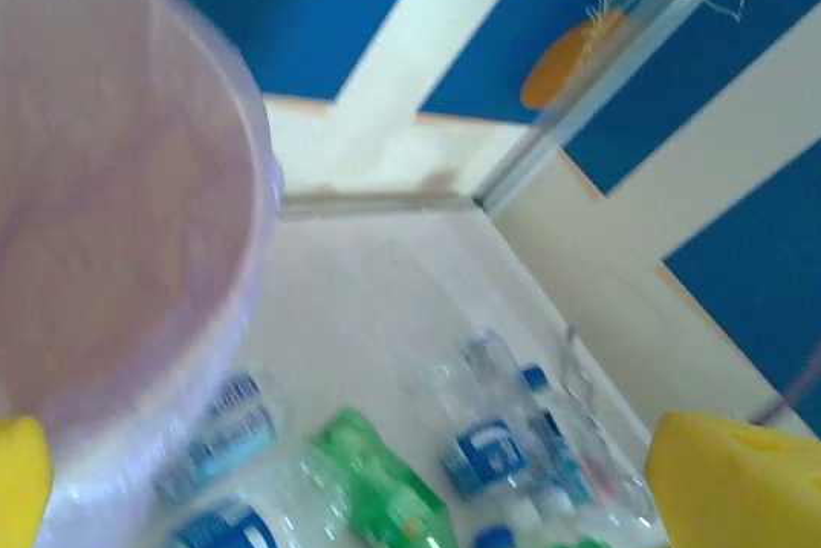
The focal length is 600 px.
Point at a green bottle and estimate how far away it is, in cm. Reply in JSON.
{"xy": [399, 515], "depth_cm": 42.3}
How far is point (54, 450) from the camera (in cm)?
10.9
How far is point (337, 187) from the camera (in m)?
0.747
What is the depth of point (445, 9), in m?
0.589
